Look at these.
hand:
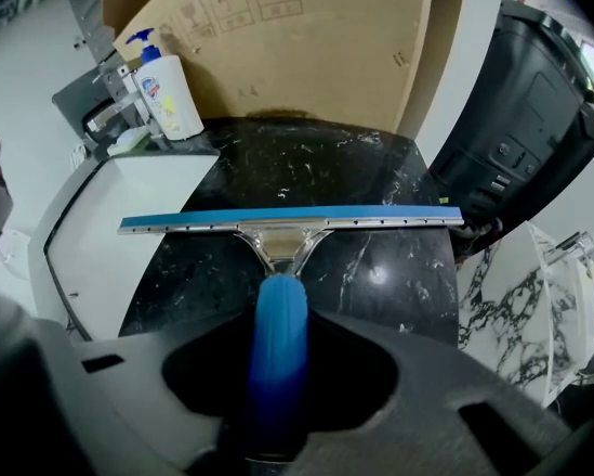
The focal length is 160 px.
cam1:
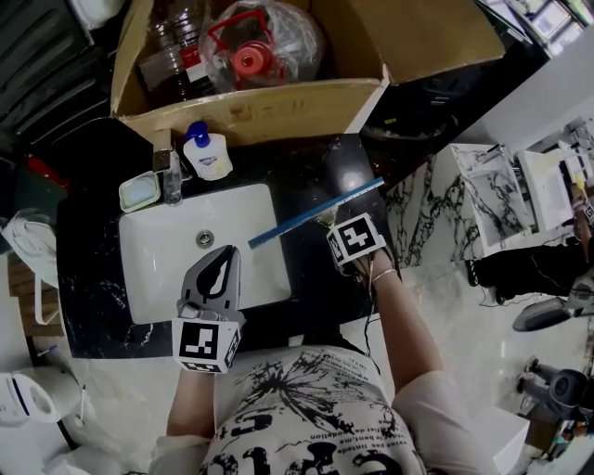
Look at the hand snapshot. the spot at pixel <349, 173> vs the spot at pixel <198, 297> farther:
The spot at pixel <349, 173>
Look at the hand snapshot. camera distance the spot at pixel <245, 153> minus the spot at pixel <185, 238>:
6 centimetres
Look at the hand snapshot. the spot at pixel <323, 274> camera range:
13 centimetres
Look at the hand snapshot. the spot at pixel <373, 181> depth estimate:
17 centimetres
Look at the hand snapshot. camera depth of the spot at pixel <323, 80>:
17 centimetres
